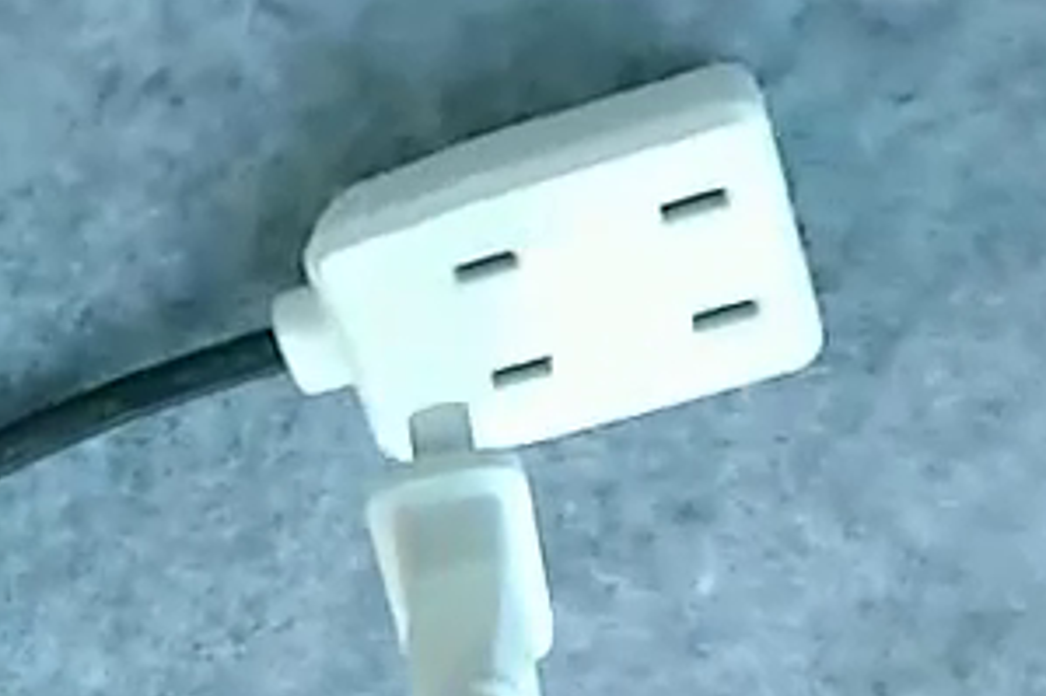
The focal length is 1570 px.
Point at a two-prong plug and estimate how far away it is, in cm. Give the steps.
Pixel: (460, 596)
Edges: (405, 643), (551, 608)
Size in the image = sqrt((551 - 405)**2 + (643 - 608)**2) = 150 px
Actual size ~ 1.3 cm
Distance from the camera = focal length * actual size / size in the image = 1570 * 1.3 / 150 = 13.6 cm
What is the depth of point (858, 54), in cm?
16.8
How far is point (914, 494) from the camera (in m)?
0.192
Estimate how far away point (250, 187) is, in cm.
17.0
